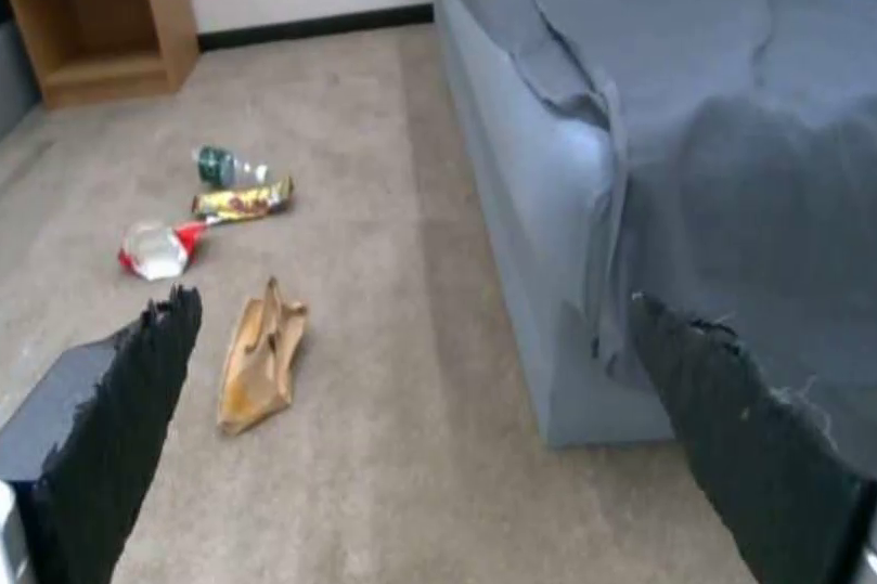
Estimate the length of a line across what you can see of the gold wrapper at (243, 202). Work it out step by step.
Real size ≈ 19.9 cm
Edge pixels: (193, 213), (291, 193)
Size in pixels = √((291 - 193)² + (213 - 193)²) = 100 px
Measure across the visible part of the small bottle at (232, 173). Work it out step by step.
Real size ≈ 14.6 cm
Edge pixels: (195, 158), (260, 184)
Size in pixels = √((260 - 195)² + (184 - 158)²) = 70 px
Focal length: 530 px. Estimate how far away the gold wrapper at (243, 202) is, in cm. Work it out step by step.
Depth = focal length × real size / size in pixels = 530 × 19.9 / 100 = 105.5 cm
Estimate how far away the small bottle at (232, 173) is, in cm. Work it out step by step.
Depth = focal length × real size / size in pixels = 530 × 14.6 / 70 = 110.5 cm
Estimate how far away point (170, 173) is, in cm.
122.3
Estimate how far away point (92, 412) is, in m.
0.079
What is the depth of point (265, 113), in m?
1.423
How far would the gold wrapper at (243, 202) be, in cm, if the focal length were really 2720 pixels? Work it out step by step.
Depth = focal length × real size / size in pixels = 2720 × 19.9 / 100 = 541.3 cm
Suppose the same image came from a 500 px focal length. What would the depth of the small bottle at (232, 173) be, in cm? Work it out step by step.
Depth = focal length × real size / size in pixels = 500 × 14.6 / 70 = 104.3 cm
